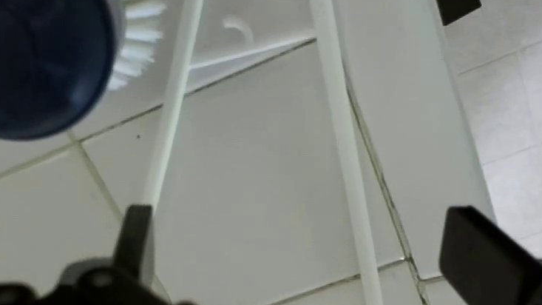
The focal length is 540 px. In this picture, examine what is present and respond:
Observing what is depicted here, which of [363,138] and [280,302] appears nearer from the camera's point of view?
[363,138]

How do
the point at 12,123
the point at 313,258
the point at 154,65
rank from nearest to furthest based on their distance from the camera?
the point at 12,123 < the point at 154,65 < the point at 313,258

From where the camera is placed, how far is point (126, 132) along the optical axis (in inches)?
8.70

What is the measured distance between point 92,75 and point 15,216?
0.125 meters

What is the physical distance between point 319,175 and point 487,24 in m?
1.048

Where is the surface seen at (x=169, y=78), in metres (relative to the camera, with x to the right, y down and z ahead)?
(-0.041, -0.030, 0.214)

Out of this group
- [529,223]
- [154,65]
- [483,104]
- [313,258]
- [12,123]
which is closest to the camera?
[12,123]

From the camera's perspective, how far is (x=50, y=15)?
12.8 cm

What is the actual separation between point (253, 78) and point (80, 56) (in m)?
0.094

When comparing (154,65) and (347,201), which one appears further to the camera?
(347,201)

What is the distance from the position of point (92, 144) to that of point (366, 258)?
0.133 meters

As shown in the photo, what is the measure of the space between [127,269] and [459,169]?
0.540 ft

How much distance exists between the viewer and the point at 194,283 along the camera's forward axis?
252 mm

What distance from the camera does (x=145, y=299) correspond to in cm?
10.6

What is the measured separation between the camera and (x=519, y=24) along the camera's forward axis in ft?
3.828

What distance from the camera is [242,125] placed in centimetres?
22.5

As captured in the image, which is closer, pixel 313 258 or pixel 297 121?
pixel 297 121

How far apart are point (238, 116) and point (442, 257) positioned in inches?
3.76

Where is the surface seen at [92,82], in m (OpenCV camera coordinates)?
(-0.047, -0.018, 0.138)

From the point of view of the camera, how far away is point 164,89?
0.216 meters

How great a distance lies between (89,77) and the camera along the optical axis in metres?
0.137

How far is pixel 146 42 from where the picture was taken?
20.8 centimetres

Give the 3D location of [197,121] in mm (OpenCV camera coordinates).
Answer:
(-31, -13, 222)
